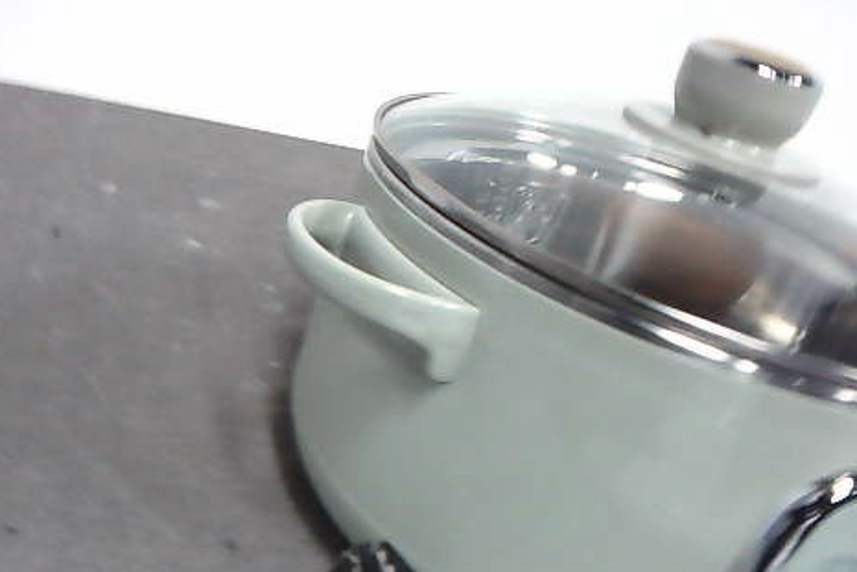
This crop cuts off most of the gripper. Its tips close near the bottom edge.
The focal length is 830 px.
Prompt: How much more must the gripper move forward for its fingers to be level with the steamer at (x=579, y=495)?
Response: ~9.0 cm

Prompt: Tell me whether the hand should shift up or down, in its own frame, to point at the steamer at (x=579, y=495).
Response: down

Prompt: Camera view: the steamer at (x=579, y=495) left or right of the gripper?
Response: right

